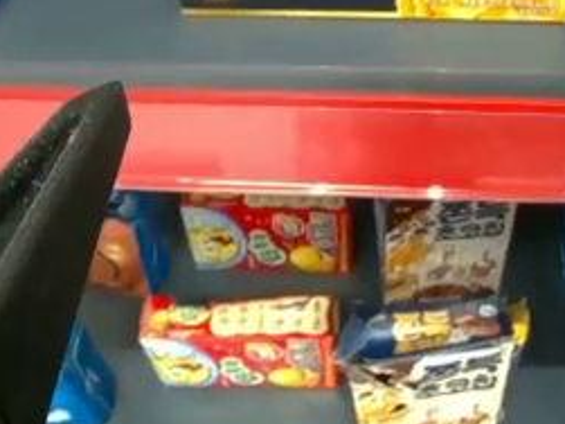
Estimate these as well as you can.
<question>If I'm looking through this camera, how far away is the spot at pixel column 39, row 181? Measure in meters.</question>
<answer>Maybe 0.105 m.</answer>
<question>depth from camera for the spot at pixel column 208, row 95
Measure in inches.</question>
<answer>Roughly 11.0 in.</answer>
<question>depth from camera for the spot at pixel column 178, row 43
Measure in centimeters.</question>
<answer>29.6 cm from the camera.</answer>
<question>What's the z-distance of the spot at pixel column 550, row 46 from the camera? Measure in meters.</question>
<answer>0.275 m, roughly.</answer>
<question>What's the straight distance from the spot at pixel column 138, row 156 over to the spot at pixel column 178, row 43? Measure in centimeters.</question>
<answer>About 4.8 cm, straight-line.</answer>
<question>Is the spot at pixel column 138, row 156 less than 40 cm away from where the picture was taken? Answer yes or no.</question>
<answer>Yes.</answer>
